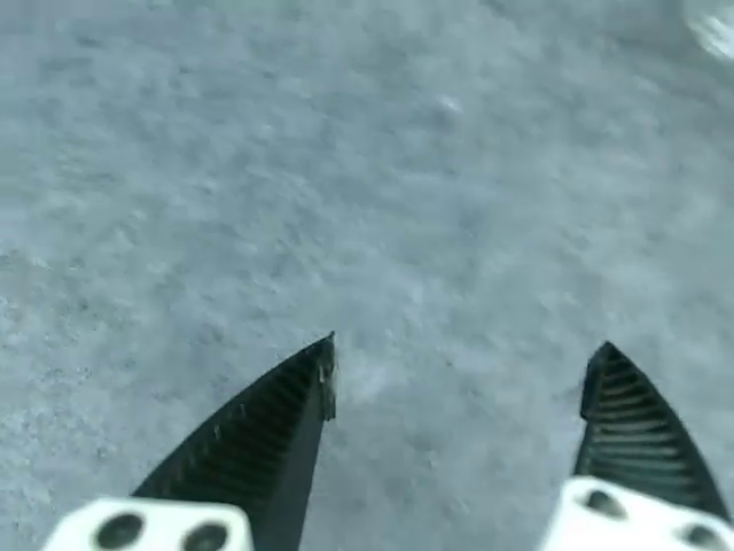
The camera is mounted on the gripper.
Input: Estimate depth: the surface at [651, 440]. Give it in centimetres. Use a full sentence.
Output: The surface at [651, 440] is at a depth of 9.0 centimetres.
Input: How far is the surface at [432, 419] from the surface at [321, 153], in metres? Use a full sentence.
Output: Going straight from the surface at [432, 419] to the surface at [321, 153] covers 0.091 metres.
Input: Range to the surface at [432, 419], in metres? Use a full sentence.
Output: The surface at [432, 419] sits 0.168 metres from the camera.
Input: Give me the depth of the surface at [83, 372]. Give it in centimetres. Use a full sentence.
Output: The distance from the camera to the surface at [83, 372] is 18.3 centimetres.
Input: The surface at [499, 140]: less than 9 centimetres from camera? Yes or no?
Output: no
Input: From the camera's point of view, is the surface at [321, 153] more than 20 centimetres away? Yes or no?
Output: no
